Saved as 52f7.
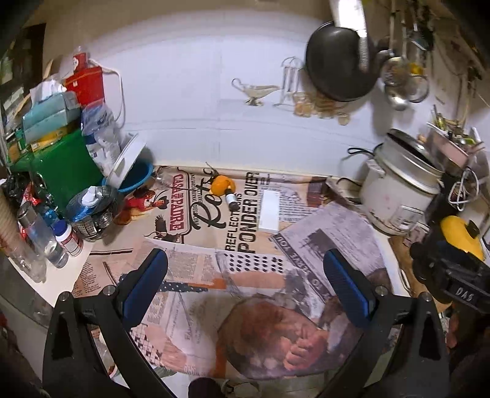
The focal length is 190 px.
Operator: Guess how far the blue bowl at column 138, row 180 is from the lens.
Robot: 0.519 meters
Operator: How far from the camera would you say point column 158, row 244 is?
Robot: 0.410 meters
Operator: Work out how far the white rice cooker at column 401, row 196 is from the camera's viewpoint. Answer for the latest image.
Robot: 0.378 meters
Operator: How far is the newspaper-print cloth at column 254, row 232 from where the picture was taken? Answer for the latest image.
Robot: 0.461 meters
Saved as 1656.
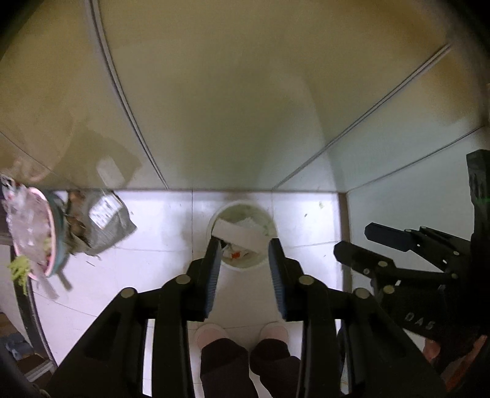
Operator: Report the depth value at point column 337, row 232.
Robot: 0.702 meters
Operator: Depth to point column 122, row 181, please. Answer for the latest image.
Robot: 0.482 meters
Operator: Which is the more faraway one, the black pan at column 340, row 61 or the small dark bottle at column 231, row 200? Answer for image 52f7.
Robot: the small dark bottle
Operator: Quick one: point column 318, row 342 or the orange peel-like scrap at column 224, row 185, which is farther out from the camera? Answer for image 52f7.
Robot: the orange peel-like scrap at column 224, row 185
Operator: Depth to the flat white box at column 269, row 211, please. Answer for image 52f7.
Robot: 0.502 meters
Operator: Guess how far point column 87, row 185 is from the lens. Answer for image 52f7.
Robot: 0.421 meters
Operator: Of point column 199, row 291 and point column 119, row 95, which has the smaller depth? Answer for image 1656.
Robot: point column 199, row 291
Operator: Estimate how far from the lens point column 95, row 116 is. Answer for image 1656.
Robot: 0.215 meters
